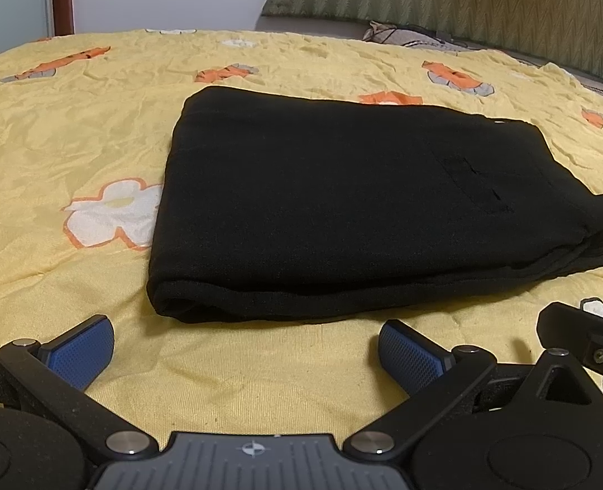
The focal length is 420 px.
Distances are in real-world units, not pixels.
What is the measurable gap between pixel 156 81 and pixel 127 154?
19.8 centimetres

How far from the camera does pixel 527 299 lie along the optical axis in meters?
0.181

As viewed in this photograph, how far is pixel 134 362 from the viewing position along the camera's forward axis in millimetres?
131

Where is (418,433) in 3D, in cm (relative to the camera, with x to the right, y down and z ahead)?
(2.2, 3.3, 6.8)

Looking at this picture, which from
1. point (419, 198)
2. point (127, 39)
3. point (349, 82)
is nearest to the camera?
point (419, 198)

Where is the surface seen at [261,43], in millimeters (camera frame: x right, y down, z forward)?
(-59, -325, 623)

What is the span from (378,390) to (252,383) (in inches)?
1.66

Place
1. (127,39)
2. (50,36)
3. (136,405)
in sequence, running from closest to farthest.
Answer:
(136,405)
(127,39)
(50,36)

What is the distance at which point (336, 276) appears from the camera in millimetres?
150

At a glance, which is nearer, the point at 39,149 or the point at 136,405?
the point at 136,405

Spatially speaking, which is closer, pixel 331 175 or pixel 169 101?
pixel 331 175

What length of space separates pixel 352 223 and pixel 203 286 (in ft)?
0.214

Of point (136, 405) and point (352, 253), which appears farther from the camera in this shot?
point (352, 253)

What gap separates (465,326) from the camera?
16.5 cm

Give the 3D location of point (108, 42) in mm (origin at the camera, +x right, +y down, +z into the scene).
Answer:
(-325, -349, 604)

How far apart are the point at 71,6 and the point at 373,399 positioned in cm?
173.2

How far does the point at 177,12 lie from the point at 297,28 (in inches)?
17.56

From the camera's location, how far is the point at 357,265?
15.2 centimetres

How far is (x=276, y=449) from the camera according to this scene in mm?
62

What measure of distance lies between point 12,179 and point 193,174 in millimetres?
130

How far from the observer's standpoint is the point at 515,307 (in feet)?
0.580

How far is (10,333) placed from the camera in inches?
4.92

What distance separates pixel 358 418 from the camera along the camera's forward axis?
125 mm
